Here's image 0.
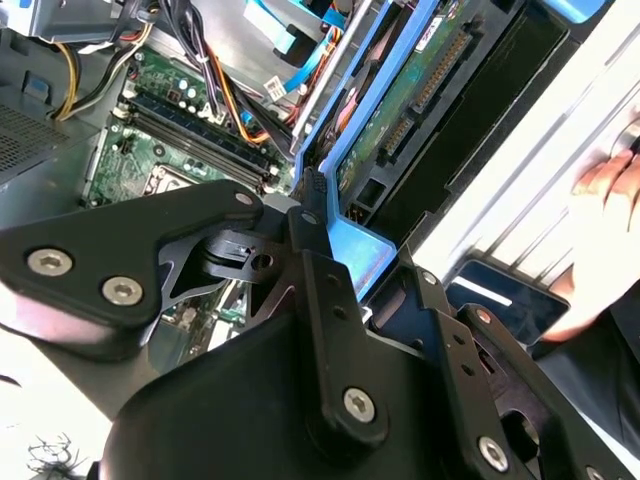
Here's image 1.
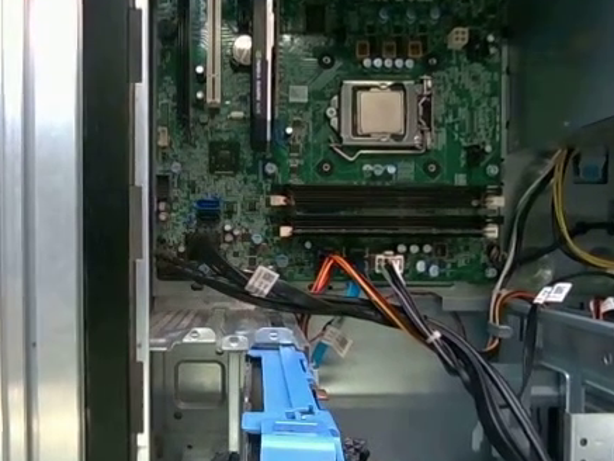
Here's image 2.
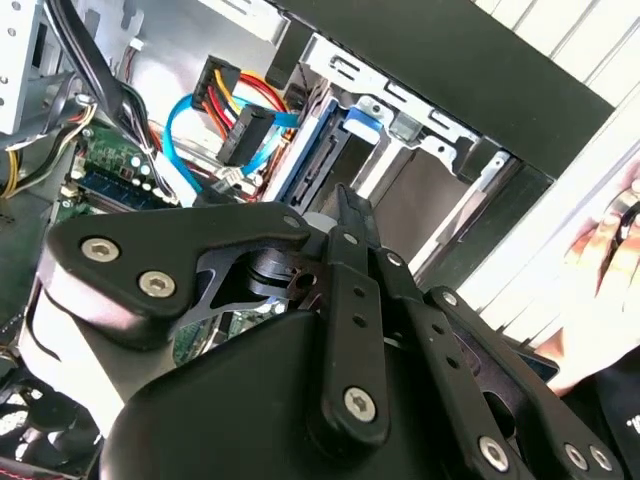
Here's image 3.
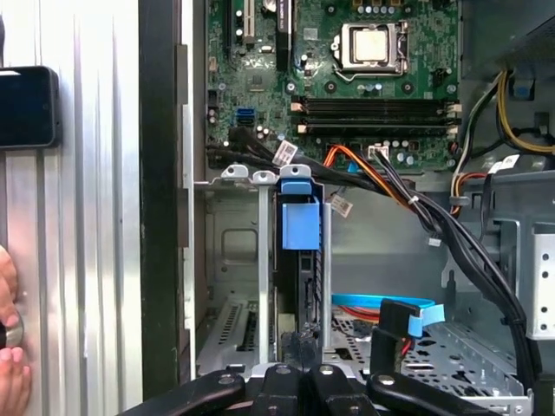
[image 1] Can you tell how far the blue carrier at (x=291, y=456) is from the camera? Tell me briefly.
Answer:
About 117 mm from the camera.
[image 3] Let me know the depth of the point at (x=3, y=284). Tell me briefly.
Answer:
It's roughly 330 mm from the lens.
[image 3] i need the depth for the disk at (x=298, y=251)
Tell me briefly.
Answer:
Maybe 201 mm.
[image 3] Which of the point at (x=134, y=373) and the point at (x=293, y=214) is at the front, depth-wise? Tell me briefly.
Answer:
The point at (x=293, y=214) is nearer the lens.
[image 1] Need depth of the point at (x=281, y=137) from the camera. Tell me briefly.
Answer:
Roughly 392 mm from the viewpoint.
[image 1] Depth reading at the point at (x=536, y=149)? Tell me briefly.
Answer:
The depth is 401 mm.
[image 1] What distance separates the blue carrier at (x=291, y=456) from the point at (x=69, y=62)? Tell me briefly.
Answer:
Around 368 mm, point to point.
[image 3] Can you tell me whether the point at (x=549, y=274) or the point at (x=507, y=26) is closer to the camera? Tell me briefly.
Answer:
The point at (x=549, y=274) is nearer.
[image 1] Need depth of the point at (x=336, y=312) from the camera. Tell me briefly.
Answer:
Around 338 mm.
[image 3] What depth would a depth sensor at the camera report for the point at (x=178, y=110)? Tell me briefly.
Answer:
181 mm, roughly.
